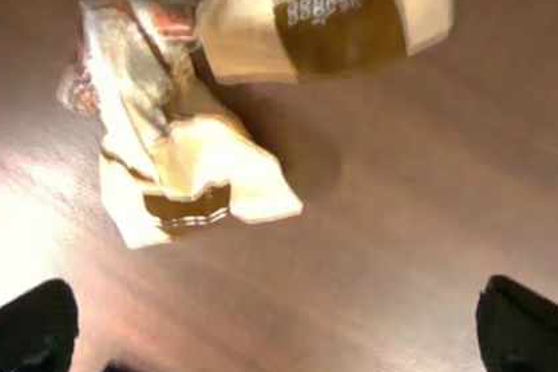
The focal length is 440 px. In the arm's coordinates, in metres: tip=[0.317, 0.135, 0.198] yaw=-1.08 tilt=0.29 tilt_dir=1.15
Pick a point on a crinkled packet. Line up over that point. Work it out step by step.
Crinkled packet: pixel (188, 173)
Where the gripper would land: (341, 130)
Error right in the picture ≈ -0.099 m
Error up in the picture ≈ -0.028 m
Picture right, in the arm's axes = (cos(yaw), sin(yaw)) = (cos(-1.08), sin(-1.08)) = (0.471, -0.882)
Picture up, in the arm's axes = (-sin(yaw), cos(yaw)) = (0.882, 0.471)
Move = error right * picture right + error up * picture up = -0.099 * (0.471, -0.882) + (-0.028) * (0.882, 0.471) = (-0.071, 0.074) m
Goal = tip + move = (0.317, 0.135) + (-0.071, 0.074) = (0.246, 0.209) m
Length of the move = sqrt((-0.071)^2 + 0.074^2) = 0.103 m
Already lined up (within 0.02 m)? 0.103 >= 0.02, so no
